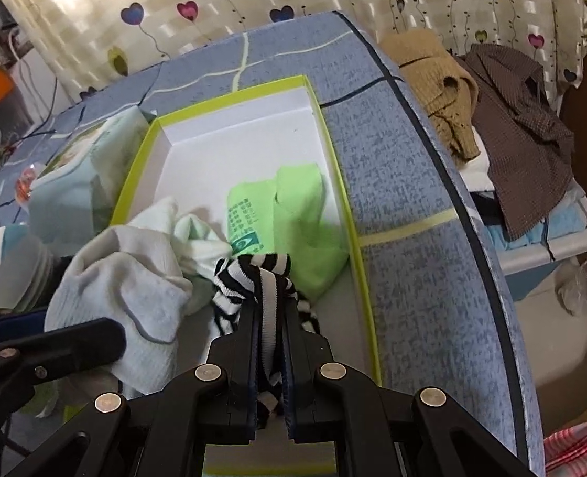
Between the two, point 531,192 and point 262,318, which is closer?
point 262,318

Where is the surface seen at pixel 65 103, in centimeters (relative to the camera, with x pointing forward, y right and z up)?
(55.7, -51.9, 30.9)

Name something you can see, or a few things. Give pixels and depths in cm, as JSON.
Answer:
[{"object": "tan knit", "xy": [444, 89], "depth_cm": 38.1}, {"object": "brown checked shirt", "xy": [522, 131], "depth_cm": 47.3}]

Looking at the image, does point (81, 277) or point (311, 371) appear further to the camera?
point (81, 277)

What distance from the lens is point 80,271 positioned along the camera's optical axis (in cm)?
12.0

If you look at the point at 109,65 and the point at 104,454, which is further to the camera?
the point at 109,65

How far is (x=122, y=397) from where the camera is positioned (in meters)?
0.065

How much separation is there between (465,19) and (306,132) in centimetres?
62.4

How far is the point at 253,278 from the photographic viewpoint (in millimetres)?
121

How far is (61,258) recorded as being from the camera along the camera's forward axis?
0.619 ft

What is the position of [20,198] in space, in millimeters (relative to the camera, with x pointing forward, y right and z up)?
(314, -362, 50)

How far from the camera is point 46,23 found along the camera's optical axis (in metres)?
0.418

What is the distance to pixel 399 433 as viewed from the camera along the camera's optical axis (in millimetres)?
66

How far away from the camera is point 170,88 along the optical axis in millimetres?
408

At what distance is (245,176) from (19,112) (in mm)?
887

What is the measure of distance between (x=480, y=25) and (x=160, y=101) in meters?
0.712

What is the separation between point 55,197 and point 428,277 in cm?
25.3

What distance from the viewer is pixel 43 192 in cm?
19.2
